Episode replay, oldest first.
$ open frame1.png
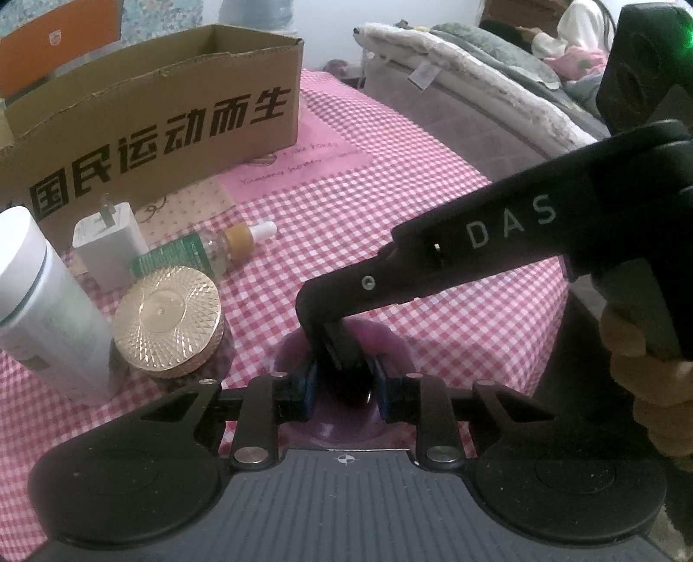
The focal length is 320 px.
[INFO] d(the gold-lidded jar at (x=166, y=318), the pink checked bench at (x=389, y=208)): 179 mm
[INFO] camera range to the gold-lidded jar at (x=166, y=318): 124 mm
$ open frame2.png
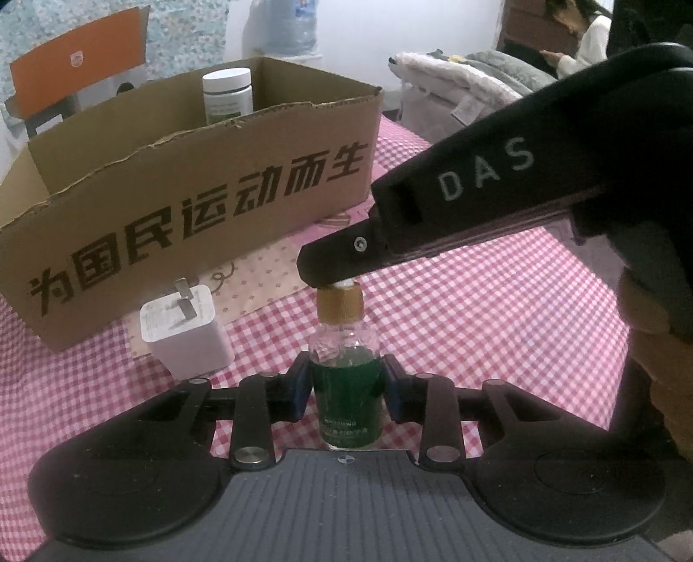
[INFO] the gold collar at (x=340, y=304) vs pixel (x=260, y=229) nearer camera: the gold collar at (x=340, y=304)
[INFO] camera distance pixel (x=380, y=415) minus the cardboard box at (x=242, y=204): -73 mm
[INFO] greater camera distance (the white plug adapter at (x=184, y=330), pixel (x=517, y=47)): pixel (x=517, y=47)
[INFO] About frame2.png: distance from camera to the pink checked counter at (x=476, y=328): 203 mm
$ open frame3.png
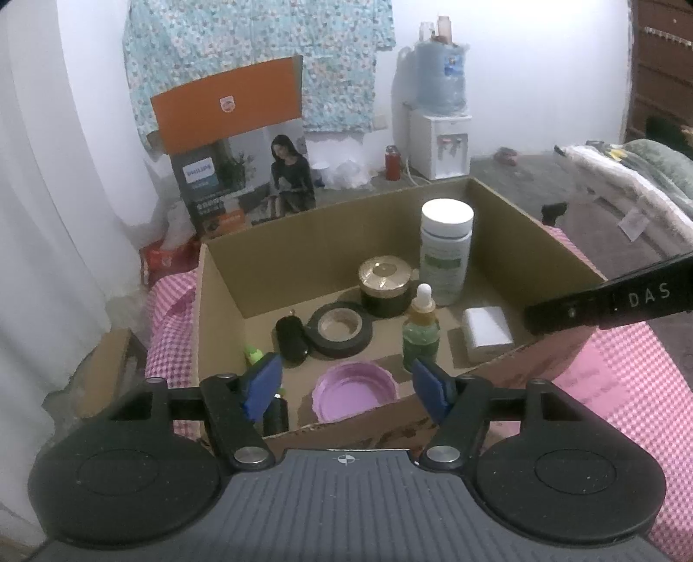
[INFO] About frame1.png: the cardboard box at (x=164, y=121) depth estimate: 182 mm
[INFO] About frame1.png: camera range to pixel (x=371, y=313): 185 mm
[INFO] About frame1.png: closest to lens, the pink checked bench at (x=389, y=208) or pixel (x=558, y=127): the pink checked bench at (x=389, y=208)
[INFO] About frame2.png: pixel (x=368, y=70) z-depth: 1750 mm
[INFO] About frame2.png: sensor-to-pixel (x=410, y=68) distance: 583 mm
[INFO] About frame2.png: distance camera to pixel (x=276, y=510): 46 mm
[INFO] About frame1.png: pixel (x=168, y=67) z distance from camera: 153 mm
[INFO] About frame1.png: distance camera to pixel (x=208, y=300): 134 mm
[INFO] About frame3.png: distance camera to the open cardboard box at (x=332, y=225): 318 mm
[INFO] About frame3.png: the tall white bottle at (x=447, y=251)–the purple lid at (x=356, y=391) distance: 149 mm
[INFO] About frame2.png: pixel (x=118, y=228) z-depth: 149 mm
